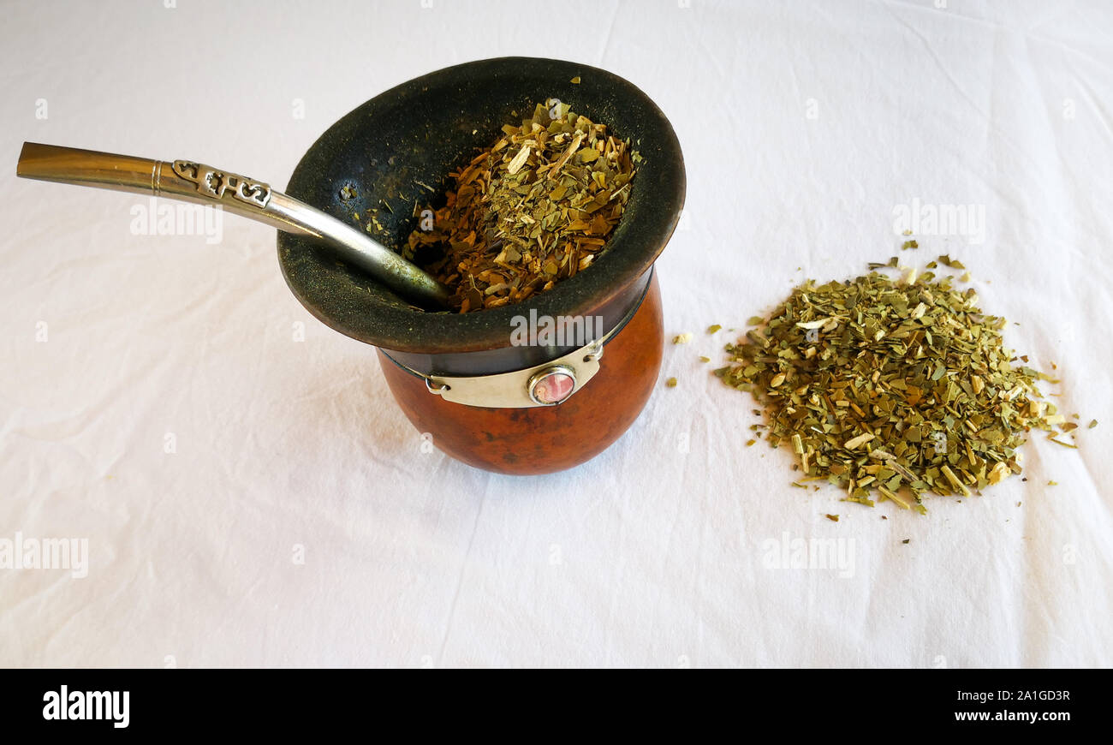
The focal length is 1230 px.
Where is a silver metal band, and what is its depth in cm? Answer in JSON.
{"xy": [526, 378], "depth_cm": 30.7}
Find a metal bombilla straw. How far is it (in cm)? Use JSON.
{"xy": [236, 203], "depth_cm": 28.6}
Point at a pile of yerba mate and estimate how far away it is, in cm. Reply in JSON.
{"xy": [891, 386], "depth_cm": 35.2}
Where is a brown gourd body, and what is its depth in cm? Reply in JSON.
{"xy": [545, 423], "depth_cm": 32.6}
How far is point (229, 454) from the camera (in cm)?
38.4
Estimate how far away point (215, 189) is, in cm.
28.2
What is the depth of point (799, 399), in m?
0.363
